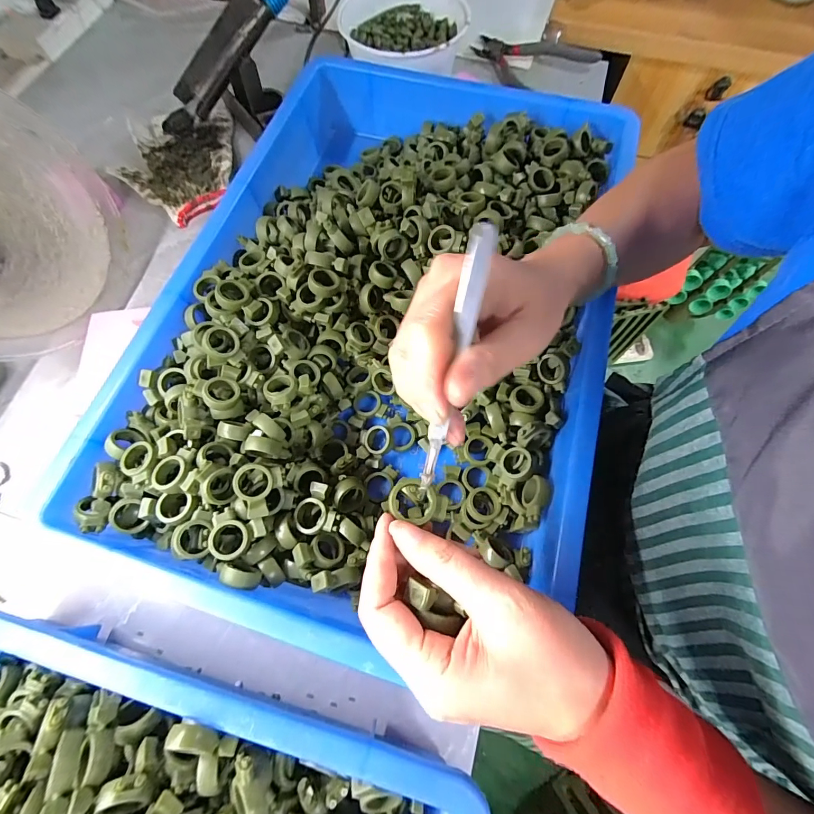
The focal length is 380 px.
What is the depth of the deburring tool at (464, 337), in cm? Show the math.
Opposite edges: (488, 221), (427, 488)
Real size parallel to the image plane ≈ 13.2 cm
Apparent size = √((488 - 427)² + (488 - 221)²) = 274 px
Distance = focal length × real size / apparent size = 380 × 13.2 / 274 = 18.3 cm
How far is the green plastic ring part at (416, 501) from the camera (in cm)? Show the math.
Opposite edges: (388, 493), (445, 510)
Real size parallel to the image plane ≈ 3.3 cm
Apparent size = √((445 - 388)² + (510 - 493)²) = 59 px
Distance = focal length × real size / apparent size = 380 × 3.3 / 59 = 21.3 cm
